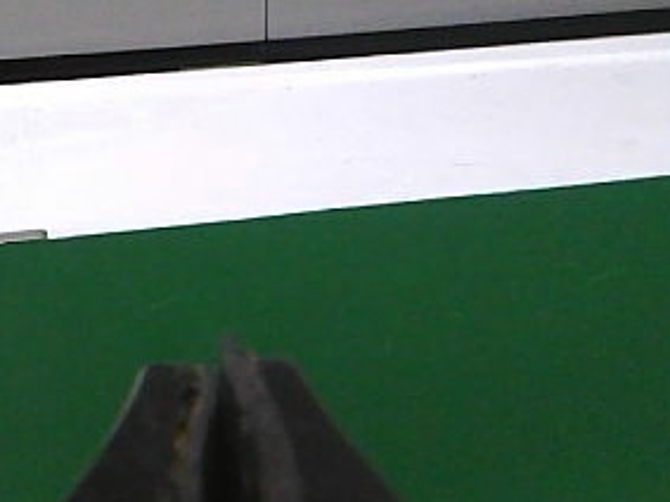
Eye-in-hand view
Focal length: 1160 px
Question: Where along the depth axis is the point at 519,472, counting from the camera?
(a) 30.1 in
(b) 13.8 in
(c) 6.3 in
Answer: (b) 13.8 in

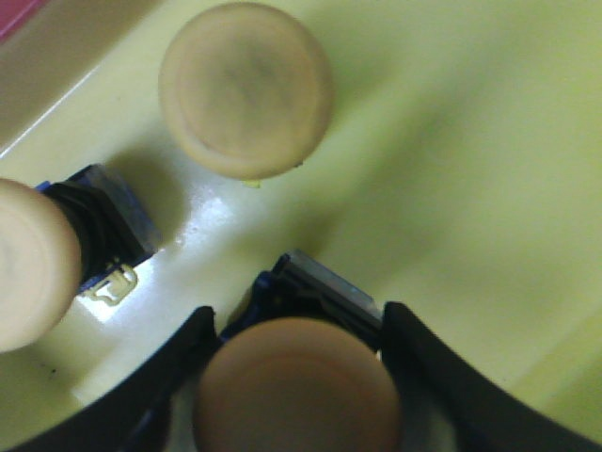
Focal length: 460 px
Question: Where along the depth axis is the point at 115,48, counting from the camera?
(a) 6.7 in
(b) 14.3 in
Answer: (a) 6.7 in

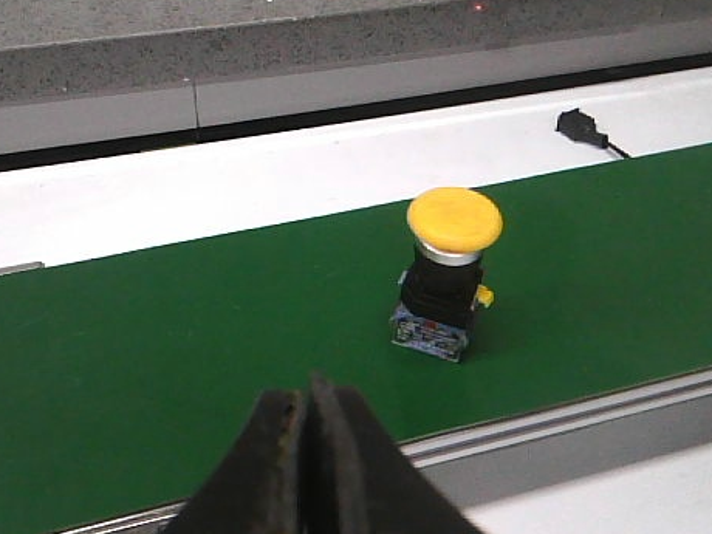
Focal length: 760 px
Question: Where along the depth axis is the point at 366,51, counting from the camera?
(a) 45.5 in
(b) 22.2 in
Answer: (b) 22.2 in

